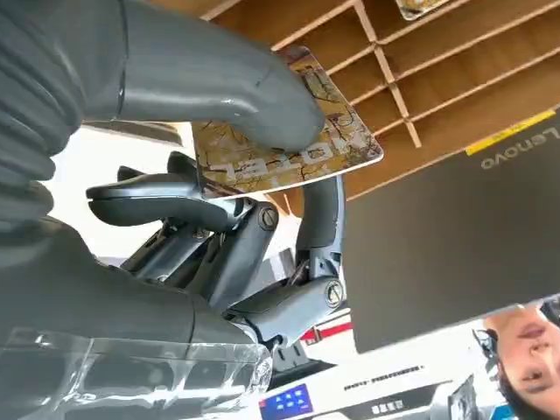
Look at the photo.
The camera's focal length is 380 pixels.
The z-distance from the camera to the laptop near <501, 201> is 11.2 inches.
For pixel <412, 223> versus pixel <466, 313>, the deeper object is pixel <412, 223>.
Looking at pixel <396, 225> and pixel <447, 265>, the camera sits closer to pixel <447, 265>.
